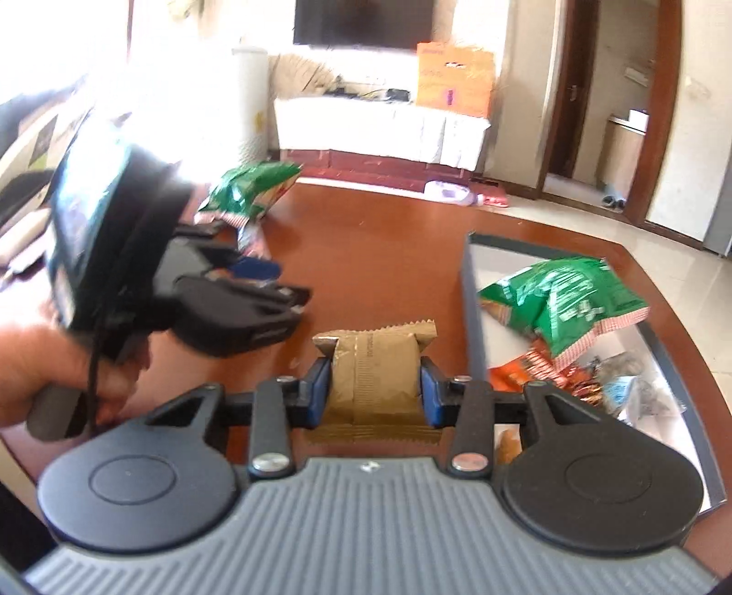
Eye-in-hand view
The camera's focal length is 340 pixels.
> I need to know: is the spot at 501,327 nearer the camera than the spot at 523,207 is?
Yes.
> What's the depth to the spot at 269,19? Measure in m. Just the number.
1.86
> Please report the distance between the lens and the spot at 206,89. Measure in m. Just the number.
1.61
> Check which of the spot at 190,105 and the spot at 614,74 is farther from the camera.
spot at 614,74
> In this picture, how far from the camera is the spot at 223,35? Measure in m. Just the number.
1.96
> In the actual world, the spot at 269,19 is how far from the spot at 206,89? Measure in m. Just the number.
0.86
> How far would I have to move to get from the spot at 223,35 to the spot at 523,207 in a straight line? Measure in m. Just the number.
2.60
